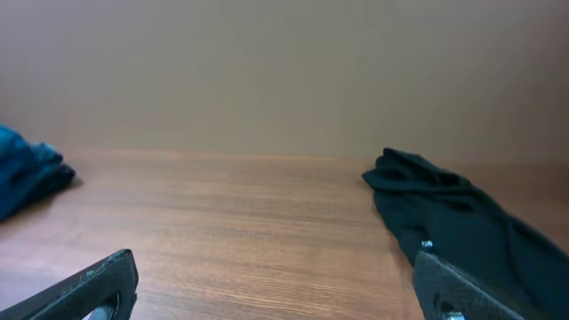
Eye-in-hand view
how far to the dark cloth seen at <436, 209> from the fingertips
About 35.4 cm.

